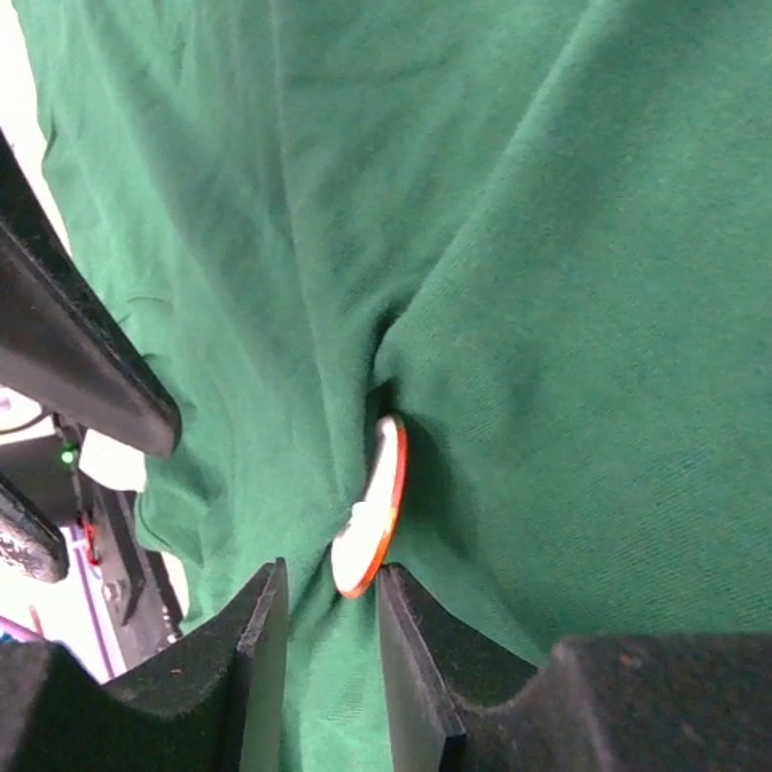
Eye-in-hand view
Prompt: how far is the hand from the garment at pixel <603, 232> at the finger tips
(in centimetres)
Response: 8

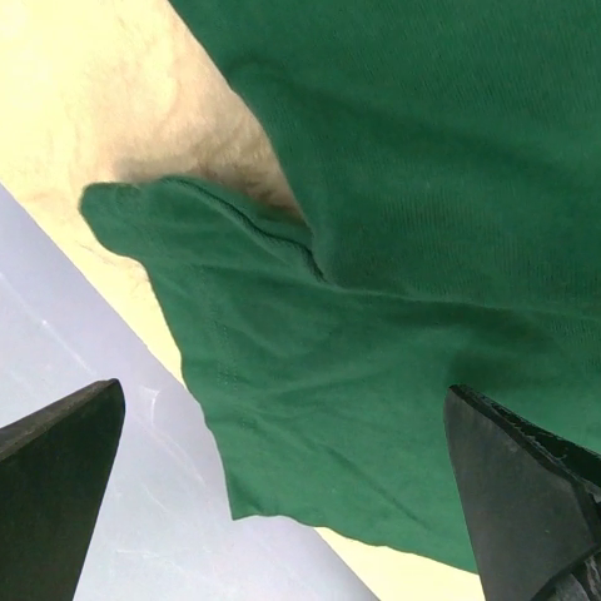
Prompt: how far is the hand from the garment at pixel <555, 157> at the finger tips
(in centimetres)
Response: 9

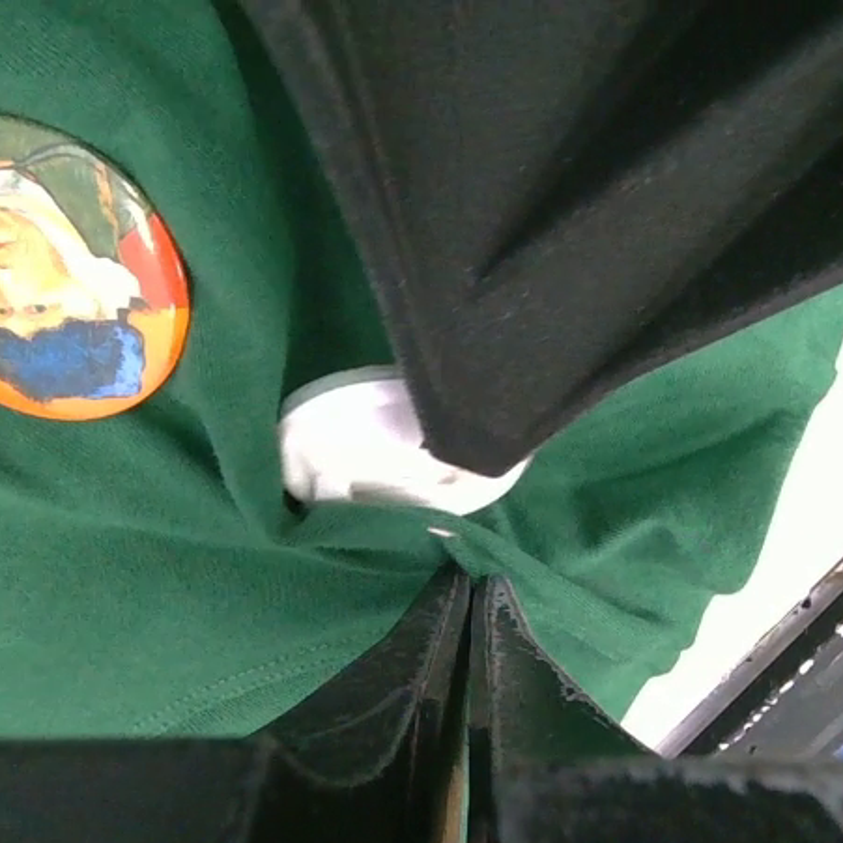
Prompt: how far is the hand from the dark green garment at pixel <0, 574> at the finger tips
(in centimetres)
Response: 8

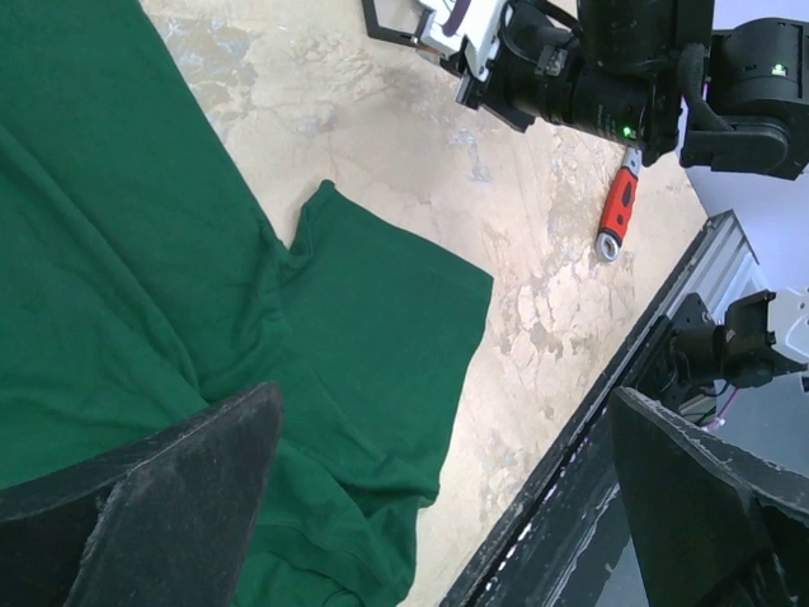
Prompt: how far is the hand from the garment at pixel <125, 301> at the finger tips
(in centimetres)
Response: 26

